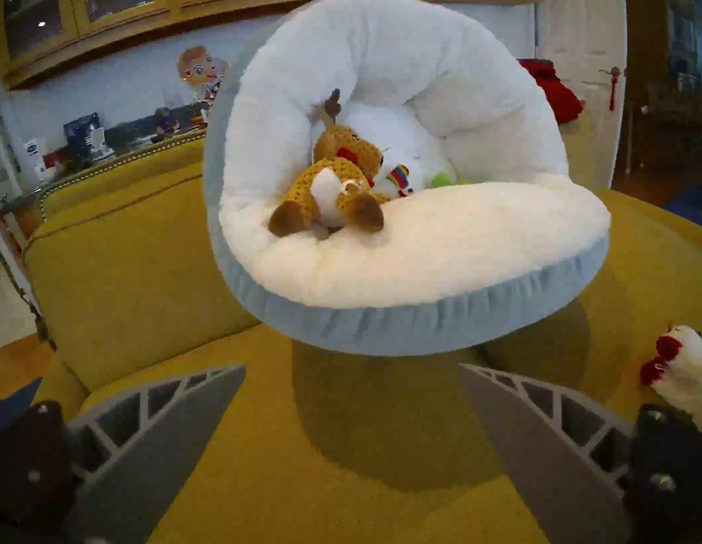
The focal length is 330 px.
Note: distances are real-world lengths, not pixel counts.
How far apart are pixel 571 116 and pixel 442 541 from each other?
857mm

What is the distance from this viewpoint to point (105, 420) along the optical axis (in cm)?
6.4

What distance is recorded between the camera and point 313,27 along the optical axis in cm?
29.7

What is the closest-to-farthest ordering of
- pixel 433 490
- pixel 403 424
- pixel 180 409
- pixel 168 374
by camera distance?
pixel 180 409, pixel 433 490, pixel 403 424, pixel 168 374

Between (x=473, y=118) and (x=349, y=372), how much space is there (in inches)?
15.96

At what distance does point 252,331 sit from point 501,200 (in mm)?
390

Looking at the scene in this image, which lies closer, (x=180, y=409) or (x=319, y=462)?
(x=180, y=409)

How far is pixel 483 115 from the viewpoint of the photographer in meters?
0.457

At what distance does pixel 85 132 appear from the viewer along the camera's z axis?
138.3 cm

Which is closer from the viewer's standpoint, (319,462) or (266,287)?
(266,287)

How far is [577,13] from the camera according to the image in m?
1.780

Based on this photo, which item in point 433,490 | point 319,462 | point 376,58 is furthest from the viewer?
point 376,58

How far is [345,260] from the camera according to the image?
0.230m

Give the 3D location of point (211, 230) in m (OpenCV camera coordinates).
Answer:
(-0.120, -0.036, 0.273)

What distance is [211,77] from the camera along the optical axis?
1604 mm

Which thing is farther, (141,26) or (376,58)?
(141,26)

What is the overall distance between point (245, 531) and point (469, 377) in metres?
0.271

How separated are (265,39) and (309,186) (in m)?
0.157

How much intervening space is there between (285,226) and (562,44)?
9.436 feet

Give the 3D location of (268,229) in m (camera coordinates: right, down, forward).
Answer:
(-0.065, -0.034, 0.256)

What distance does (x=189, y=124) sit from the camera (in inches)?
64.03

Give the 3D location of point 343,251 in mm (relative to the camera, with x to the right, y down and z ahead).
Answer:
(-5, -15, 234)

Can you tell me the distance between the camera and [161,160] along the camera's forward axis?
642 millimetres
